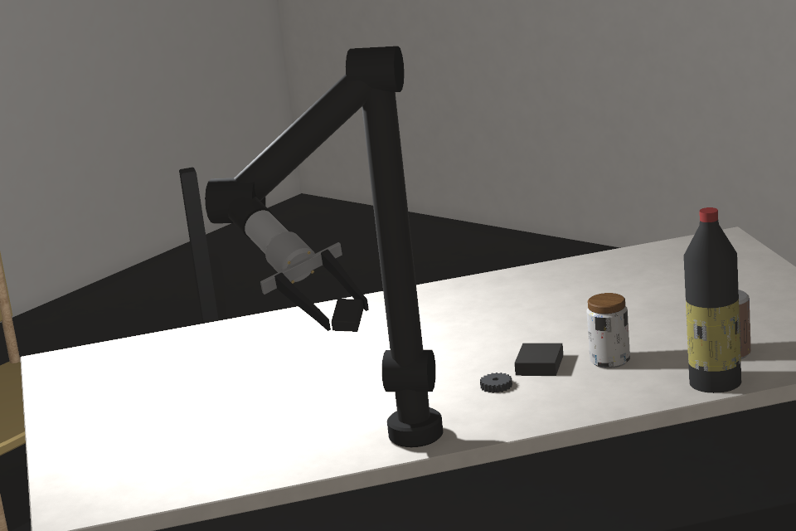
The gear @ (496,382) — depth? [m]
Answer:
roughly 2.91 m
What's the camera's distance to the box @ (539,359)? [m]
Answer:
roughly 2.95 m
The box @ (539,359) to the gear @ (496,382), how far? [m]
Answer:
roughly 0.10 m
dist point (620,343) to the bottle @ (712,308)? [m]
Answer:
roughly 0.23 m
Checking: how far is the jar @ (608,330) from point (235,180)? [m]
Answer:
roughly 0.76 m
